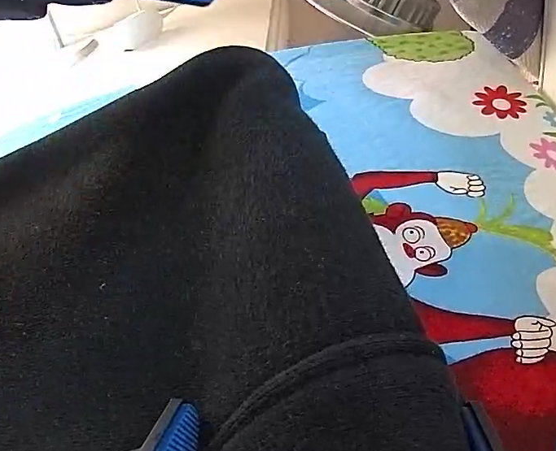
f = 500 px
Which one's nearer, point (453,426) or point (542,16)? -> point (453,426)
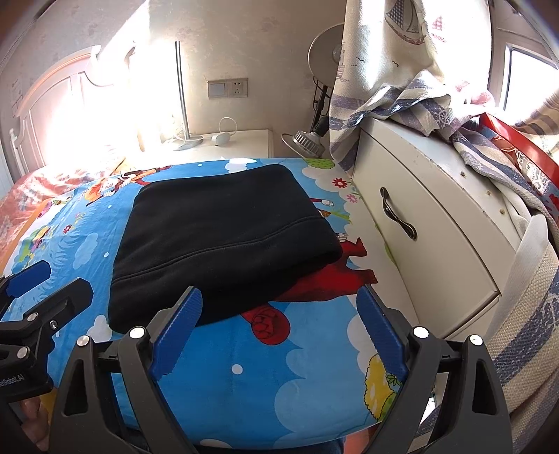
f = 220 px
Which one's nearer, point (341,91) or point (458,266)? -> point (458,266)
